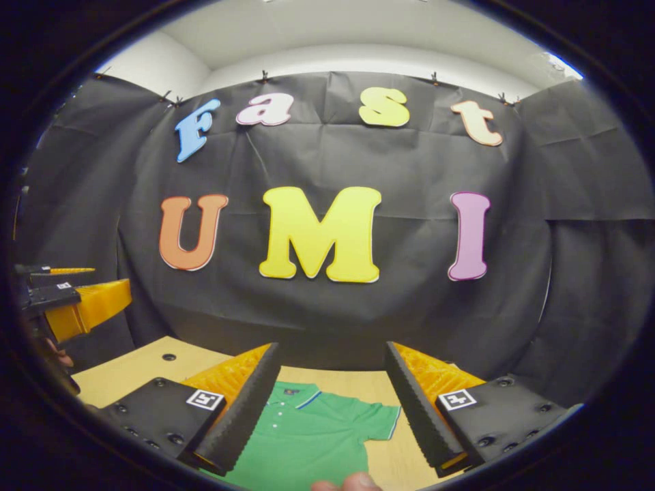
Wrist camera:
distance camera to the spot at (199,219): 0.67 metres
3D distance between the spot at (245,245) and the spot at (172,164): 0.60 metres
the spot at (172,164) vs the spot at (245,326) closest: The spot at (245,326)
